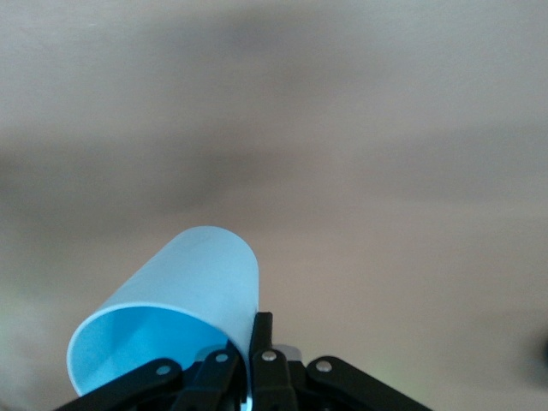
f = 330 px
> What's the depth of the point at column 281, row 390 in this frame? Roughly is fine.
9 cm
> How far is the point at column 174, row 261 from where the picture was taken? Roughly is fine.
15 cm
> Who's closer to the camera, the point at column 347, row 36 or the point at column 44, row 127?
The point at column 347, row 36
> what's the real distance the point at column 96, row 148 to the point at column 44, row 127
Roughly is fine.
6 cm
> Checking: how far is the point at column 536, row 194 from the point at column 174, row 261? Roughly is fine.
34 cm
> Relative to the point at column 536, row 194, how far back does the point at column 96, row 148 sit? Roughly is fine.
5 cm
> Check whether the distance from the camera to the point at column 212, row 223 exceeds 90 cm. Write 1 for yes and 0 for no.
0
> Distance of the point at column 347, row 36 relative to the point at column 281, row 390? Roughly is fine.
26 cm
